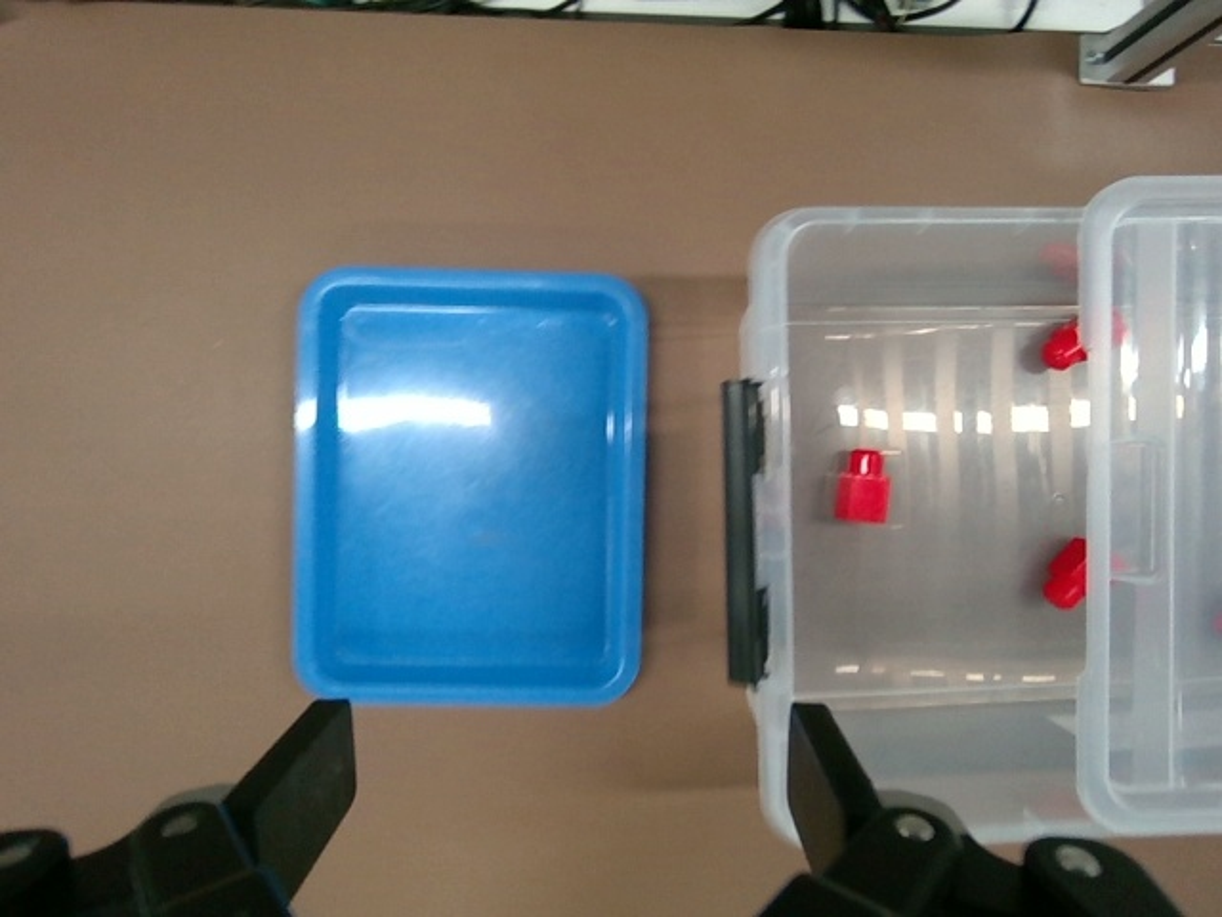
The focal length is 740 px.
- Tell me the width of the blue tray in the real world. Tell me briefly.
- It measures about 26.4 cm.
- At what distance from the camera does the box located at 898,325 appear? Tell me briefly.
- That's 60.8 cm.
